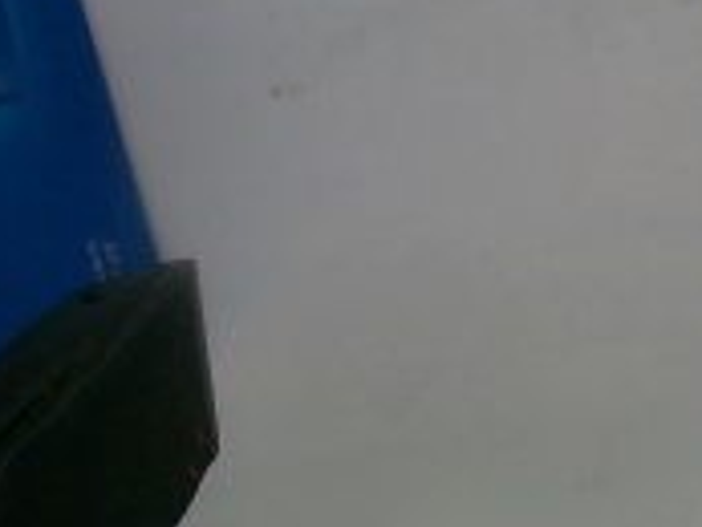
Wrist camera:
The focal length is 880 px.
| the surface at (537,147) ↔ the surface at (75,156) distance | 132 millimeters |
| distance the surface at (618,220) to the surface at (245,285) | 121 millimeters |
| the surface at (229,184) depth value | 288 millimeters |
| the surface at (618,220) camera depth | 262 millimeters |
